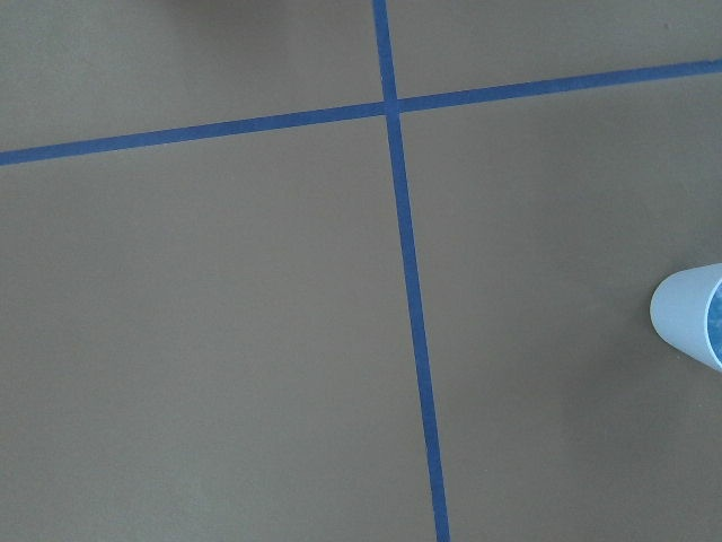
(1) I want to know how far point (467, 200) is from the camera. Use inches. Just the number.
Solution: 15.2
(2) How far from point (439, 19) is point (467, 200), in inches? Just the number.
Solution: 5.2
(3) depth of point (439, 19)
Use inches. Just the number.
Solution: 15.1
